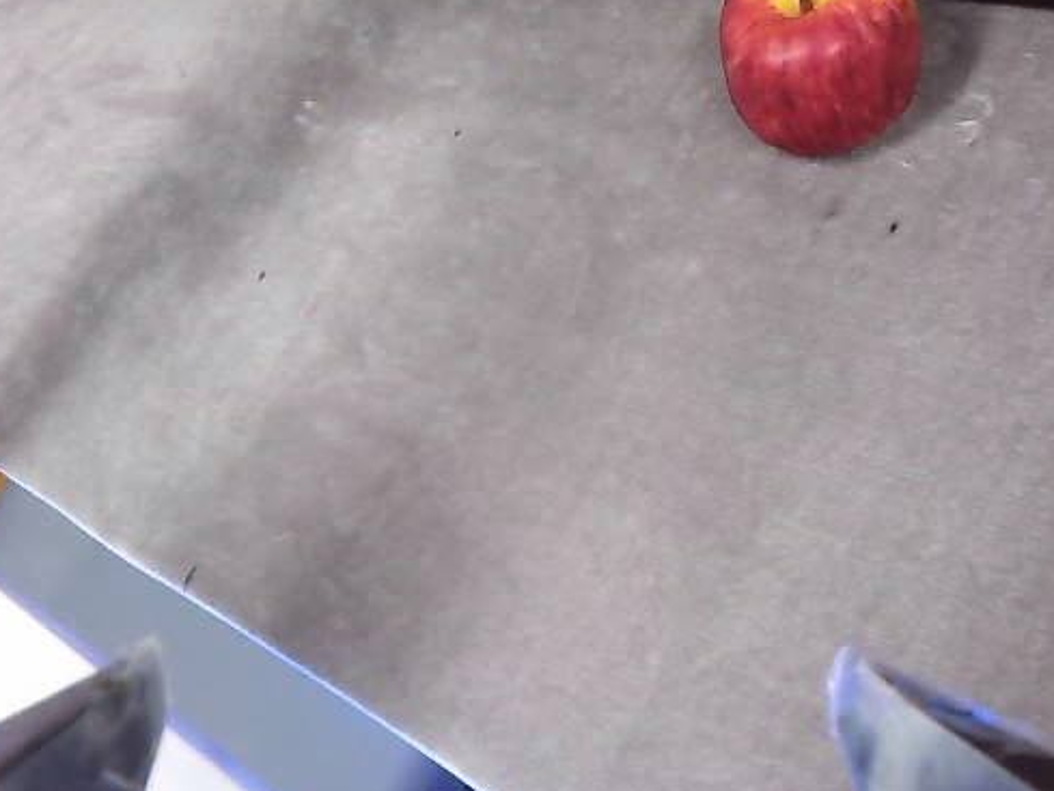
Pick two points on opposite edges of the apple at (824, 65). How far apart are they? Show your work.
True size ~ 6.8 cm
Edges: (723, 65), (919, 65)
Size in the image = 919 - 723 = 196 px
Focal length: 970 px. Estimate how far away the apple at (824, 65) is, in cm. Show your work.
Distance = focal length * true size / size in the image = 970 * 6.8 / 196 = 33.7 cm
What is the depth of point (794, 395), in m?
0.355
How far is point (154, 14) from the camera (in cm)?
62.1
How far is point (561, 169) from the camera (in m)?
0.439
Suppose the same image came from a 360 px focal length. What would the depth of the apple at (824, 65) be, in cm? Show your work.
Distance = focal length * true size / size in the image = 360 * 6.8 / 196 = 12.5 cm
